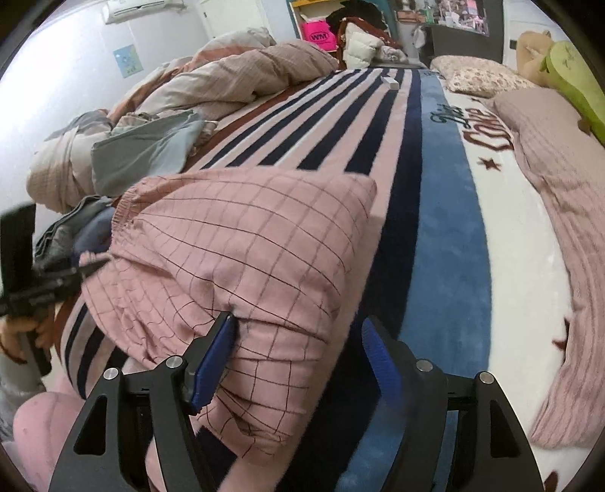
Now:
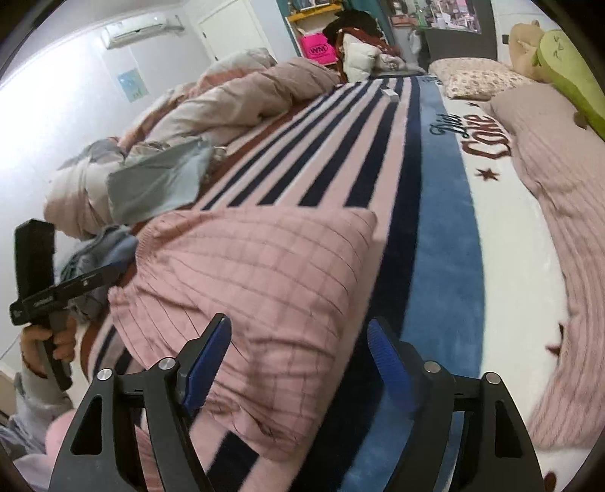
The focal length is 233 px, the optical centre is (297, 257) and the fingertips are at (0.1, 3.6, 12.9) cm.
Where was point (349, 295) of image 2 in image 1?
[346, 269]
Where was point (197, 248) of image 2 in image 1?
[175, 212]
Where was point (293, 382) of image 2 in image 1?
[277, 370]
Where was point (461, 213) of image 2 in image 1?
[464, 197]
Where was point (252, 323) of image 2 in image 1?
[231, 299]
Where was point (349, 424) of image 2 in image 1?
[343, 421]
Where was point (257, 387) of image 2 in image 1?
[234, 375]
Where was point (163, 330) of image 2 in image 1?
[135, 301]
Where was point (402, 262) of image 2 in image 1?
[403, 241]
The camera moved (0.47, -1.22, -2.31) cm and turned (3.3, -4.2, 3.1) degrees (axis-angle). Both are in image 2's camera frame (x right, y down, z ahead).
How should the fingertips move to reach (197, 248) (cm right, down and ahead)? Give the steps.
Same point in image 1: (175, 212)
Lens distortion: too large to triangulate
Estimated depth ≈ 20.0 cm
Right of the camera ≈ -9.2 cm
Down from the camera ≈ -0.8 cm
Offset = (right, down, depth) - fingertips = (-9.2, -0.8, 20.0) - (0.1, 3.6, 12.9) = (-9.3, -4.4, 7.1) cm
Is that point where the fingertips would close? no
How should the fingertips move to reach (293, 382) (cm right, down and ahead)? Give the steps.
Same point in image 1: (277, 370)
Lens distortion: too large to triangulate
Estimated depth ≈ 11.7 cm
Right of the camera ≈ -0.2 cm
Down from the camera ≈ 7.0 cm
Offset = (right, down, depth) - fingertips = (-0.2, 7.0, 11.7) - (0.1, 3.6, 12.9) = (-0.3, 3.4, -1.2) cm
Is that point where the fingertips would close? no
